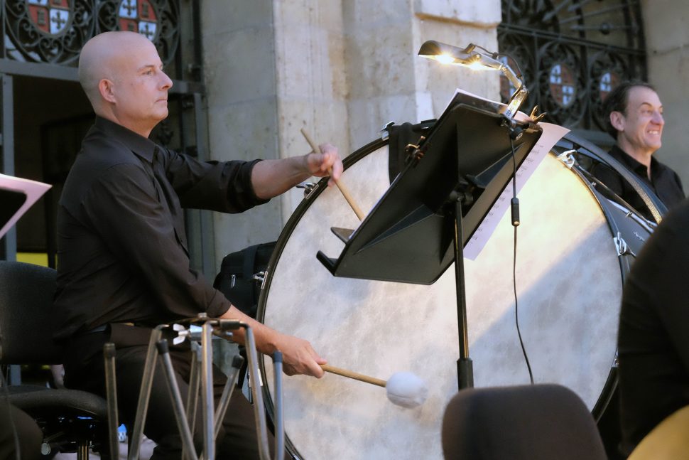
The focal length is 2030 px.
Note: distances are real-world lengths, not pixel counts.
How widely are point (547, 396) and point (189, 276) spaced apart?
262 cm

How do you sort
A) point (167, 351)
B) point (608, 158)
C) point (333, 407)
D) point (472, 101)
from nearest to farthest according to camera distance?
1. point (167, 351)
2. point (472, 101)
3. point (333, 407)
4. point (608, 158)

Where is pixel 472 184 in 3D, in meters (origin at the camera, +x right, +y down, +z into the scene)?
(0.33, -0.12, 5.17)

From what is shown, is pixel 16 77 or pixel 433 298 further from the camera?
pixel 16 77

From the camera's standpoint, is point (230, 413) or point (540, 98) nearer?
point (230, 413)

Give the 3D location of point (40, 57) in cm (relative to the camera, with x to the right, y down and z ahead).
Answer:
(-129, -73, 863)

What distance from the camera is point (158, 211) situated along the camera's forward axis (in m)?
5.50

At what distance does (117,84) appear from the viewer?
5.93 m

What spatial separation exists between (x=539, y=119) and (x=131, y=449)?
5.72ft

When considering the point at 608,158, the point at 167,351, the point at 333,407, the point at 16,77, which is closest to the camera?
the point at 167,351

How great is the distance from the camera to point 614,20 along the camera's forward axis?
13.4 meters

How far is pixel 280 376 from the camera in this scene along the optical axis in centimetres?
416

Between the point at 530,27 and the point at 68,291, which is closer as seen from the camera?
the point at 68,291

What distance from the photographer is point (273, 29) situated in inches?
366

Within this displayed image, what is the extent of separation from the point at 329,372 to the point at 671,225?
3038 mm

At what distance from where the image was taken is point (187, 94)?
9648 millimetres

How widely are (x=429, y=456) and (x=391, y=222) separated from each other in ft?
3.02

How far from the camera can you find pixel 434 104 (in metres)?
9.38

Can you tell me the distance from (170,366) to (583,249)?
7.55 ft

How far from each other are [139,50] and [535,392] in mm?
3383

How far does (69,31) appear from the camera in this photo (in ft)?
28.8

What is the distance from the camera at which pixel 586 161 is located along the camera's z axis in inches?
490

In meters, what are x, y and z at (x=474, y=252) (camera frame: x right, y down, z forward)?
(0.37, 0.06, 5.76)
